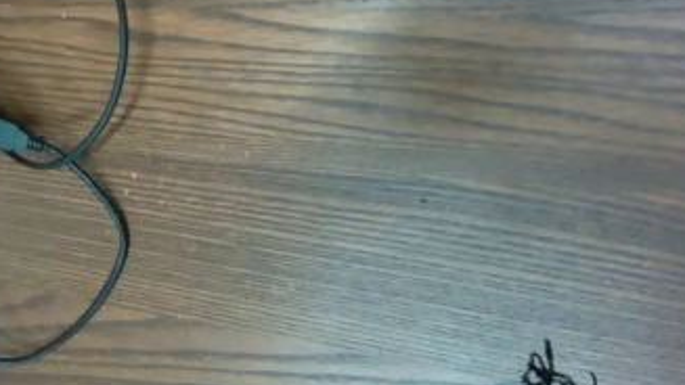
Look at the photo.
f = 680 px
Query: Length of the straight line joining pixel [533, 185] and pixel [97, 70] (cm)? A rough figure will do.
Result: 21 centimetres.
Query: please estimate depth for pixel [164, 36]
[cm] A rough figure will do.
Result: 31 centimetres.
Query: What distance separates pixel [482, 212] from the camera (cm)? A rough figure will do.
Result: 30 centimetres.
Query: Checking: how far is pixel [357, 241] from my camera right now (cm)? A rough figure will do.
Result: 32 centimetres.
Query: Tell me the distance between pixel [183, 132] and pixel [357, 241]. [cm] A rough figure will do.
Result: 10 centimetres.
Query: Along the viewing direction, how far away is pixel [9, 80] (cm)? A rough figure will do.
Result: 34 centimetres.
